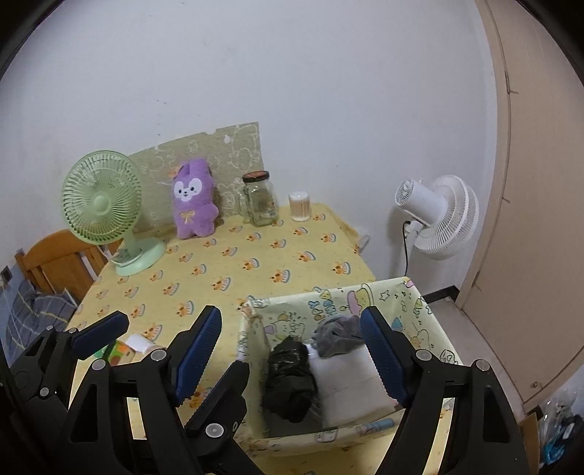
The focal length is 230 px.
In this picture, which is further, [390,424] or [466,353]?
[466,353]

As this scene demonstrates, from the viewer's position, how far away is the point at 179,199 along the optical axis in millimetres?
565

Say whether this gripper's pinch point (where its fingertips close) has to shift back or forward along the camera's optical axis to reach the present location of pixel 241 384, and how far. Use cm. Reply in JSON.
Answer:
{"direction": "back", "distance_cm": 3.4}

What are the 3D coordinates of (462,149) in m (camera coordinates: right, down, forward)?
(0.717, -0.420, 0.663)

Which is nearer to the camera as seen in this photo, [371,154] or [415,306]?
[415,306]

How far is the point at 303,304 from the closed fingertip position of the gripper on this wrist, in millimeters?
115

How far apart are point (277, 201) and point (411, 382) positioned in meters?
0.69

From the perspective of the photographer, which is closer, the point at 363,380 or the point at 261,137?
the point at 363,380

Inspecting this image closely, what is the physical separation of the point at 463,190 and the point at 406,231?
9.29 inches

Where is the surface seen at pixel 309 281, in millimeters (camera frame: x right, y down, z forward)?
(35, 57, 405)

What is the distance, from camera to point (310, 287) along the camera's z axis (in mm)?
395

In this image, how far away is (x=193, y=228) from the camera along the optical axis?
1.930ft

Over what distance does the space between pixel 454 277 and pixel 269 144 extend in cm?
125.0

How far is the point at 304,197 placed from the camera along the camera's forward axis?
59.1 centimetres

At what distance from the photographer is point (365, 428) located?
0.376 feet

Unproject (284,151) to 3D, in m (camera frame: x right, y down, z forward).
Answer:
(-0.017, -0.297, 0.628)

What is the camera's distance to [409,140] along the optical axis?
0.64 m

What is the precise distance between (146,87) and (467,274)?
1.69 meters

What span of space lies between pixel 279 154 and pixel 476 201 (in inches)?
24.85

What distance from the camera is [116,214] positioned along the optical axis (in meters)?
0.39

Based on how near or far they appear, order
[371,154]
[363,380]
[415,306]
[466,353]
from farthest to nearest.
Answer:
[466,353]
[371,154]
[415,306]
[363,380]

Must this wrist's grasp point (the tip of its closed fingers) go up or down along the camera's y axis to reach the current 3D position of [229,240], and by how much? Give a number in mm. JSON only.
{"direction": "up", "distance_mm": 63}

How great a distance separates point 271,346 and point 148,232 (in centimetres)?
64.4

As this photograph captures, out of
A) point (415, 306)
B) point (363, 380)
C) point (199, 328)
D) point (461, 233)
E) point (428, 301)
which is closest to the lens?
point (199, 328)

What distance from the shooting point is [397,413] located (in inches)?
4.89

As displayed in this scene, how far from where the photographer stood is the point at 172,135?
0.54 metres

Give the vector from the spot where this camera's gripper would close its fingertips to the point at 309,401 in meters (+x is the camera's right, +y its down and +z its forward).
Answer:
(0.015, 0.089, 0.028)
